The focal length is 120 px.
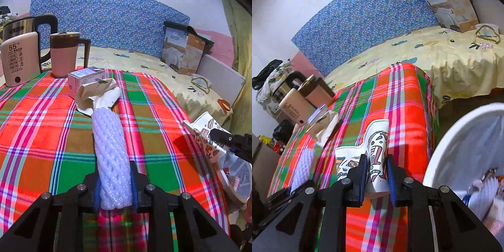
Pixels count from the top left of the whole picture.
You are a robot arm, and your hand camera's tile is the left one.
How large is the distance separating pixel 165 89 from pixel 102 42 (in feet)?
3.816

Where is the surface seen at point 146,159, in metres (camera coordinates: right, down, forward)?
(0.029, 0.045, 0.157)

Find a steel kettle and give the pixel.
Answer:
[20,27]

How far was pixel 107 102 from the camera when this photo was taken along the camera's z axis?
213mm

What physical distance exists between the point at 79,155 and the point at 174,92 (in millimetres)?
600

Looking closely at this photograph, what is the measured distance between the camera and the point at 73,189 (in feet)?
0.227

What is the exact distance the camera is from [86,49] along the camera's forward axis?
0.882ft

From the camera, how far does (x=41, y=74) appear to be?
0.292m

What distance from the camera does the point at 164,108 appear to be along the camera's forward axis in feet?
0.870

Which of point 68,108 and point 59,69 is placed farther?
point 59,69

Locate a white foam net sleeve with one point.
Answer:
(110, 153)

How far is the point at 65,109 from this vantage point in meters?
0.192

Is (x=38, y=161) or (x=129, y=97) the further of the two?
(x=129, y=97)

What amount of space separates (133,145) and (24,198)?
16.1 cm

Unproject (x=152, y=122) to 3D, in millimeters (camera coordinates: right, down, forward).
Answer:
(50, -8, 218)

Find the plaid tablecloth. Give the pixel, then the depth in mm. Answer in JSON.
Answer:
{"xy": [20, 135], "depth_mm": 129}

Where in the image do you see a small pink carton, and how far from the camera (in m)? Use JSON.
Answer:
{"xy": [84, 79], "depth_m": 0.194}

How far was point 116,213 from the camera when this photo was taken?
0.099 metres

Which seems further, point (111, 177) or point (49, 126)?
point (49, 126)

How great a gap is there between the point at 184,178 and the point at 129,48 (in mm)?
1467

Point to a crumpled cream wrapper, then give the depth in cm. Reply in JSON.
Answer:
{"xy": [95, 93], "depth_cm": 20.5}

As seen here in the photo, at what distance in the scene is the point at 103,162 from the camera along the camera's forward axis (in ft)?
0.305
